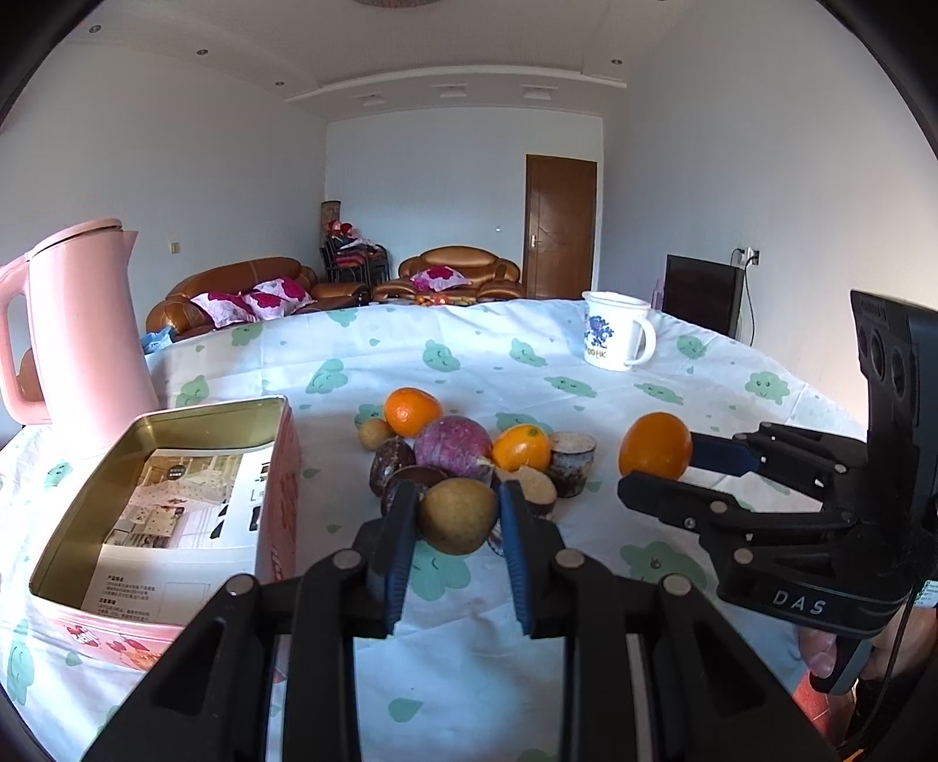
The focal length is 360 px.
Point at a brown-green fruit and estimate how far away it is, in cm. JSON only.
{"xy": [457, 514], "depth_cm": 10.5}
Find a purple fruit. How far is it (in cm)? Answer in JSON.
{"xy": [454, 445], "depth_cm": 21.2}
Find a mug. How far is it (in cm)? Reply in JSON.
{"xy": [617, 321], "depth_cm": 42.6}
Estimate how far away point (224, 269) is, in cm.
235.5
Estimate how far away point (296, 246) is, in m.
3.556
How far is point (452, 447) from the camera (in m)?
0.211
